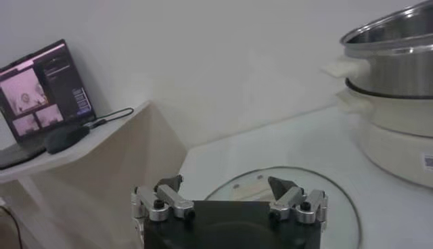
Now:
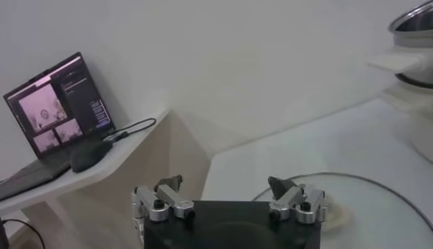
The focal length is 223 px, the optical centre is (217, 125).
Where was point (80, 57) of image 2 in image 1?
[64, 44]
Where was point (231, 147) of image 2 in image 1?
[207, 141]
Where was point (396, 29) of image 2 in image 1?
[347, 42]
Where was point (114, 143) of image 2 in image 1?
[91, 129]
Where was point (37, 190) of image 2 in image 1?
[11, 169]
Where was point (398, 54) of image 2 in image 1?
[342, 63]
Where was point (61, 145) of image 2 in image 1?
[41, 129]
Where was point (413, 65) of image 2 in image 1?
[348, 72]
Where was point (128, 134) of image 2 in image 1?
[105, 121]
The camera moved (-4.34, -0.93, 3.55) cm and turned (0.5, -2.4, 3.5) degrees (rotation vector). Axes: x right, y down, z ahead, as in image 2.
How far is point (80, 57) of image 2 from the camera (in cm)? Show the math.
Same point in image 1: (64, 44)
Lens distortion: small
Corrected for the turn = (64, 44) rotated by (-0.5, 2.4, -3.5) degrees = (73, 57)
Shift in x = 73 − 80 = -7 px, too small to triangulate
Depth by eye ≈ 67.3 cm
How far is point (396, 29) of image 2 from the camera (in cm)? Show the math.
Same point in image 1: (347, 42)
Lens distortion: small
Corrected for the turn = (347, 42) rotated by (-0.5, 2.4, -3.5) degrees = (354, 34)
Shift in x = 354 − 396 = -42 px
Pixels from centre = 354 − 217 = 137 px
Depth = (focal length × move right − pixels from centre × move ahead) ÷ shift = (223 × (-4.34) − 137 × 3.55) ÷ (-42) = (-967.82 − 486.35) ÷ (-42) = -1454.17 ÷ (-42) = 34.6 cm
